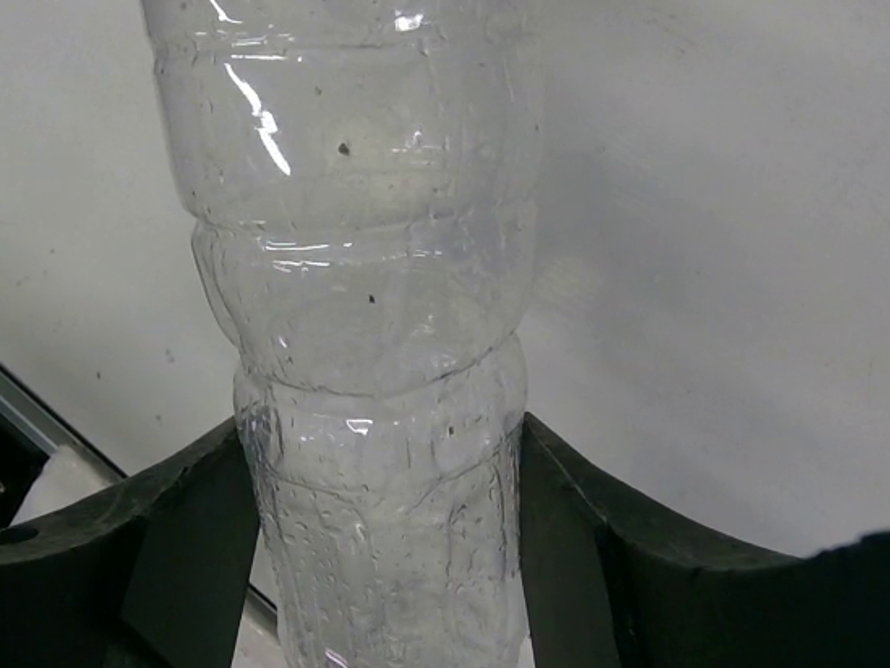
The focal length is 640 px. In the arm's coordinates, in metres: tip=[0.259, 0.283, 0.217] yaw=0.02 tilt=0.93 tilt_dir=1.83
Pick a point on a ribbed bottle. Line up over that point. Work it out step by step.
Ribbed bottle: pixel (350, 201)
Spot straight below the gripper: (388, 424)
Error right in the image ≈ 0.007 m (measured in the arm's xy plane; from this camera angle, the point appears left of the landing spot)
Error up in the image ≈ 0.044 m
Image right, in the arm's axes = (cos(yaw), sin(yaw)) = (cos(0.02), sin(0.02)) = (1.000, 0.020)
Image up, in the arm's axes = (-sin(yaw), cos(yaw)) = (-0.020, 1.000)
Move = error right × image right + error up × image up = 0.007 × (1.000, 0.020) + 0.044 × (-0.020, 1.000) = (0.006, 0.044) m
New position = tip + move = (0.259, 0.283) + (0.006, 0.044) = (0.265, 0.327) m
Distance to move = √(0.006² + 0.044²) = 0.044 m
Lined up before moving (within 0.02 m)? 0.044 ≥ 0.02, so no
